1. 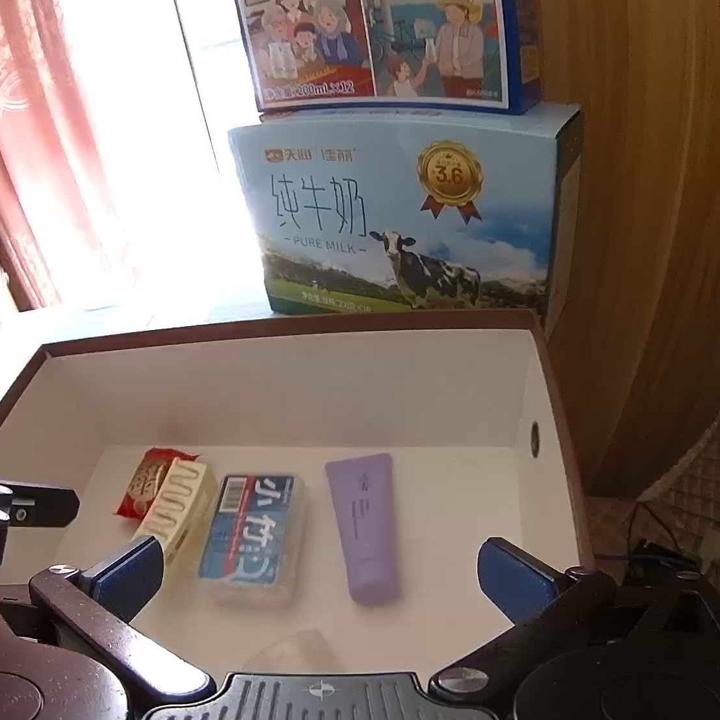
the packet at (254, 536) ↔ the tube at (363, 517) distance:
7 cm
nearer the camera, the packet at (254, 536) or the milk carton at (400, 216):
the packet
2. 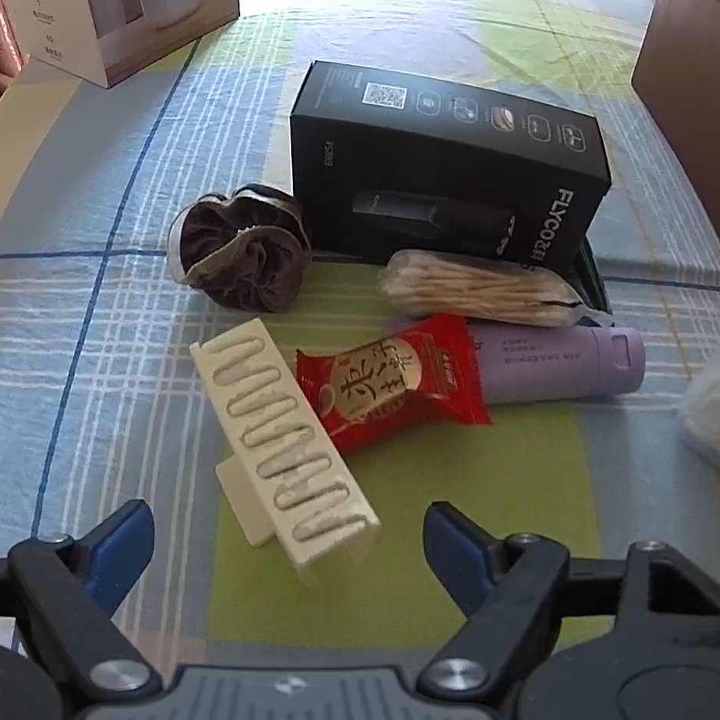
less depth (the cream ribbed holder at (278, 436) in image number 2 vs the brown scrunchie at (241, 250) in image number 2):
the cream ribbed holder
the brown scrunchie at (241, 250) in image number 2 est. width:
6 cm
